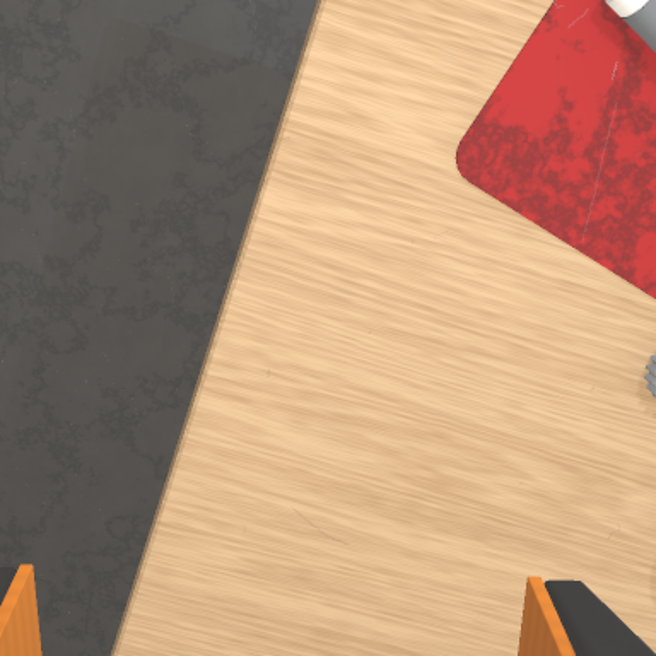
<question>How much more forward travel do the fingers need to be level with the spot at pixel <439, 269>?</question>
<answer>approximately 28.3 cm</answer>
<question>how far to the spot at pixel <538, 508> from the fingertips</question>
<answer>approximately 36.3 cm</answer>
<question>Where does the spot at pixel <439, 269> sit laterally compared with the fingertips?</question>
<answer>right: 7.9 cm</answer>
